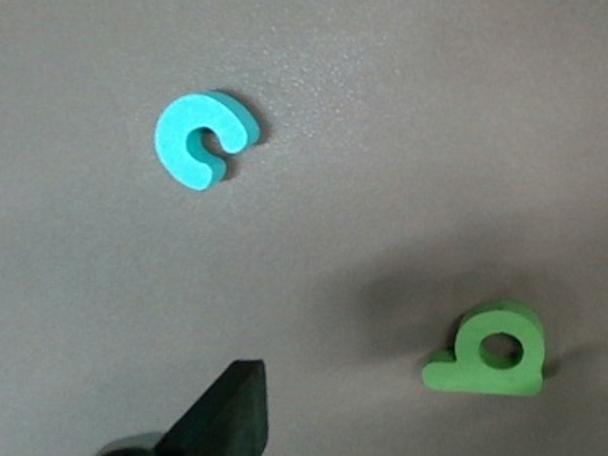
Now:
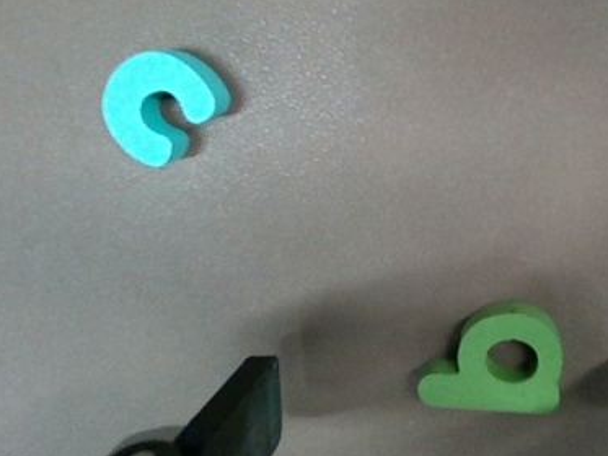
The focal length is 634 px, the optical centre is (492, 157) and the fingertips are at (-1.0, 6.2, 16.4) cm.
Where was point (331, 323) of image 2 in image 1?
[346, 318]
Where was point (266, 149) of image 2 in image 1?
[290, 172]
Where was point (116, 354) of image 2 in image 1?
[168, 346]
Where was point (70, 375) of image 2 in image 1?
[130, 364]
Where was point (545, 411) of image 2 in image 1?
[530, 393]
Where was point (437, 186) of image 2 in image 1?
[436, 201]
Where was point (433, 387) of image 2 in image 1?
[435, 373]
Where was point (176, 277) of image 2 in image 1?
[217, 281]
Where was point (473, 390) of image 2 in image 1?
[469, 375]
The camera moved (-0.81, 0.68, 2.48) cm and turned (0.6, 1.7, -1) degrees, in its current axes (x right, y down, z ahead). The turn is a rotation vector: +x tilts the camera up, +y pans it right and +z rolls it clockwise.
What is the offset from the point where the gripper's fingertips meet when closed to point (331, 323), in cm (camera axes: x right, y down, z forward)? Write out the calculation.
Match in image 1: (346, 318)
Lens distortion: small
With the camera's turn undone = (346, 318) rotated by (-0.6, -1.7, 1) degrees = (323, 324)
Shift in x = 323 - 331 = -8 px, too small to triangulate
Depth by eye ≈ 15.1 cm
Right of the camera = (x - centre x) · depth / focal length = (331 - 492) · 15.1 / 634 = -3.8 cm
Down from the camera = (y - centre y) · depth / focal length = (323 - 157) · 15.1 / 634 = 4.0 cm
From the fingertips = (right, down, depth) - fingertips = (-3.8, 4.0, 15.1) - (-1.0, 6.2, 16.4) = (-2.8, -2.2, -1.3) cm
Would the fingertips close on that exact spot? no
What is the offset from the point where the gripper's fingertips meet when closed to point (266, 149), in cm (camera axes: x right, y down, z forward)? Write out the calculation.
Match in image 1: (290, 172)
Lens distortion: small
With the camera's turn undone = (290, 172) rotated by (-0.6, -1.7, 1) degrees = (269, 175)
Shift in y = 175 - 149 = 26 px
Pixels from centre = 175 - 157 = 18 px
Depth = (focal length · move down - pixels from centre · move ahead) / shift = (634 · 0.68 - 18 · 2.48) / 26 = (431.12 - 44.64) / 26 = 386.48 / 26 = 14.9 cm
Right of the camera = (x - centre x) · depth / focal length = (266 - 492) · 14.9 / 634 = -5.3 cm
Down from the camera = (y - centre y) · depth / focal length = (149 - 157) · 14.9 / 634 = -0.2 cm
From the fingertips = (right, down, depth) - fingertips = (-5.3, -0.2, 14.9) - (-1.0, 6.2, 16.4) = (-4.3, -6.4, -1.5) cm
Would the fingertips close on that exact spot? no
